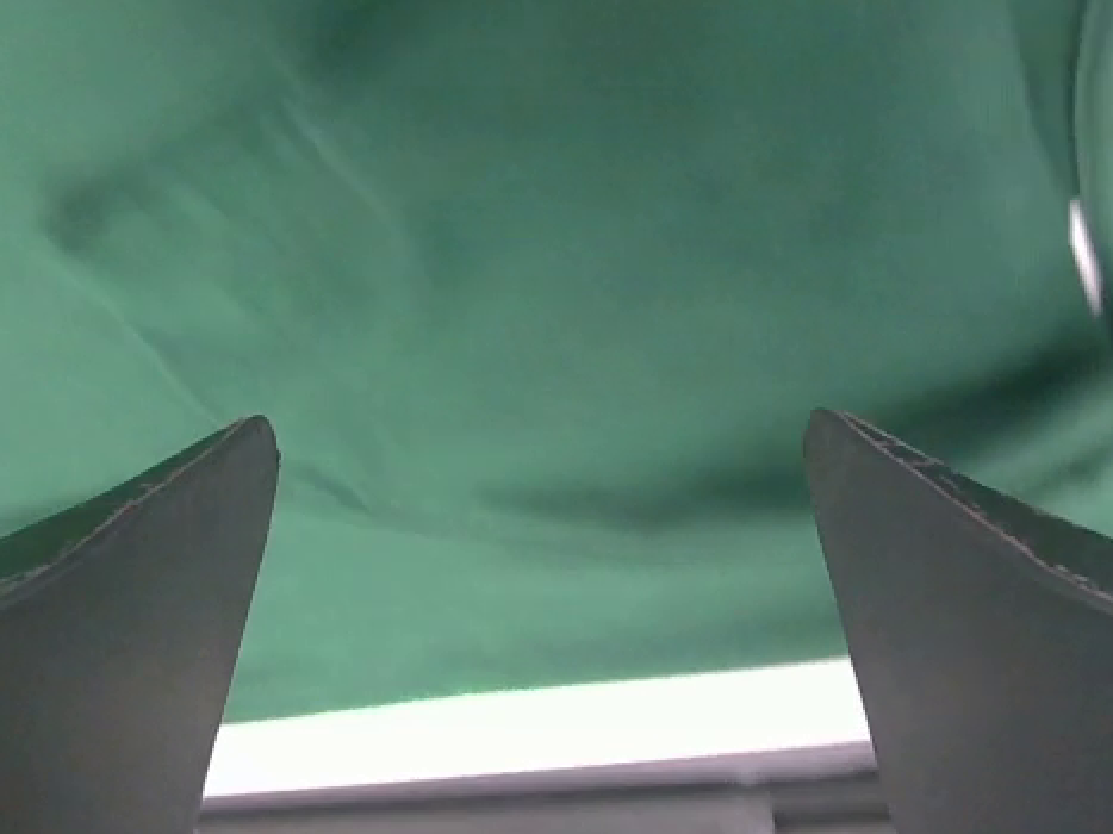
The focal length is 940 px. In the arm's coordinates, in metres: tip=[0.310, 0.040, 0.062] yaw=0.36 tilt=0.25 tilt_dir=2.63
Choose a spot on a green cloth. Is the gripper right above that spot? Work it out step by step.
Green cloth: at (525, 122)
Spot straight below the gripper: (588, 252)
Offset right in the image ≈ -0.012 m
Offset up in the image ≈ 0.029 m
Image right, in the arm's axes = (cos(yaw), sin(yaw)) = (cos(0.36), sin(0.36)) = (0.936, 0.352)
Image up, in the arm's axes = (-sin(yaw), cos(yaw)) = (-0.352, 0.936)
Move = offset right · image right + offset up · image up = -0.012 · (0.936, 0.352) + 0.029 · (-0.352, 0.936) = (-0.021, 0.023) m
Goal = tip + move = (0.310, 0.040) + (-0.021, 0.023) = (0.289, 0.063) m
Distance to move = √((-0.021)² + 0.023²) = 0.031 m
Lined up (within 0.02 m)? 0.031 ≥ 0.02, so no
